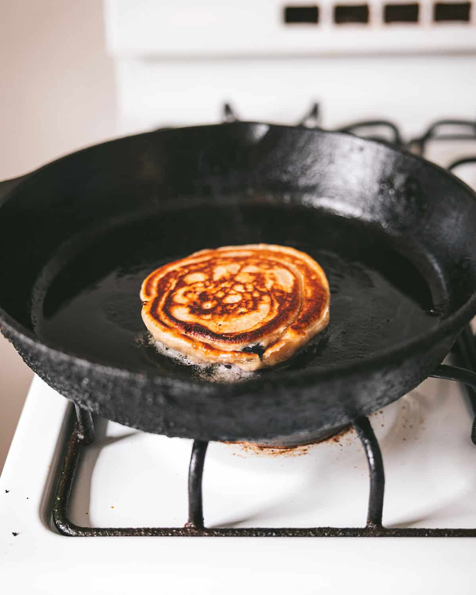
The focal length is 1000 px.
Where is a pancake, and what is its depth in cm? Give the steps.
Pixel: (237, 304)
Edges: (142, 310), (329, 299)
Apparent size = √((329 − 142)² + (310 − 299)²) = 187 px
Actual size ≈ 10.3 cm
Distance from the camera = focal length × actual size ÷ apparent size = 1000 × 10.3 ÷ 187 = 55.1 cm
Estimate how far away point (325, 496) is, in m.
0.504
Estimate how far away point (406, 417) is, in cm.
54.6
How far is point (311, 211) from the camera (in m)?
0.661
